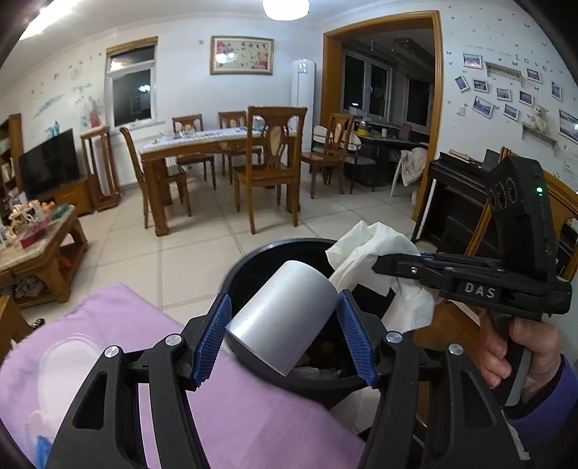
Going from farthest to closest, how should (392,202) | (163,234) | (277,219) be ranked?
(392,202) > (277,219) > (163,234)

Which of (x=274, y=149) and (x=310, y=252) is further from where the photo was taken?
(x=274, y=149)

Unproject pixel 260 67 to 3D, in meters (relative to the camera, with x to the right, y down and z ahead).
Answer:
(-0.350, -2.576, 2.541)

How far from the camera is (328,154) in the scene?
102.83 inches

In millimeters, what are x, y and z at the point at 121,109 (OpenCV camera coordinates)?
(-2280, -1860, 2090)

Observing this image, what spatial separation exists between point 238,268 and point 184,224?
179.4 cm

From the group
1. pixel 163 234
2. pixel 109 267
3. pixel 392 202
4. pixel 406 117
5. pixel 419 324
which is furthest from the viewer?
pixel 406 117

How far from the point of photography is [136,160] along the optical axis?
5.018 ft

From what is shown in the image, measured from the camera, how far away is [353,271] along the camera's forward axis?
0.492 feet

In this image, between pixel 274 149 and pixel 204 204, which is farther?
pixel 204 204

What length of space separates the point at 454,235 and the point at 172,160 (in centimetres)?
298.0

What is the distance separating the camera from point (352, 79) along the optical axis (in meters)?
3.227

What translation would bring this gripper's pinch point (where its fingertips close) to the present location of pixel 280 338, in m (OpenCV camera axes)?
(-0.001, 0.003, -0.049)

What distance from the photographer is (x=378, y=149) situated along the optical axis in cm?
260.6

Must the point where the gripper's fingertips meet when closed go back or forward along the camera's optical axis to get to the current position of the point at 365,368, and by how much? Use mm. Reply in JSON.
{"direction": "back", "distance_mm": 65}

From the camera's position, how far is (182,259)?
1.455 meters

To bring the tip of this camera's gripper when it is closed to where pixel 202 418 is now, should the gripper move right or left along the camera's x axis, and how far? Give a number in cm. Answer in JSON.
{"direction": "left", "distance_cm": 7.1}

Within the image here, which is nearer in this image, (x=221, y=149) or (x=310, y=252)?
(x=310, y=252)

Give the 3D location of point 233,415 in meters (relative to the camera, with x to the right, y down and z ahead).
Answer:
(-0.043, 0.151, 0.147)

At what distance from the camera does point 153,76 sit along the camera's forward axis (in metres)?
2.031

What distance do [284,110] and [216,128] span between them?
6.509 feet

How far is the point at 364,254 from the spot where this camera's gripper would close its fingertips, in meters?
0.068

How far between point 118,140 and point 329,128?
2.870m

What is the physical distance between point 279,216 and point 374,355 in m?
2.010

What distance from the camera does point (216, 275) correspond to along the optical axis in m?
1.340

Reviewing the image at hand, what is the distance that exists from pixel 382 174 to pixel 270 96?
6.697 ft

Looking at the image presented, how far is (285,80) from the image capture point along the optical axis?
2796 millimetres
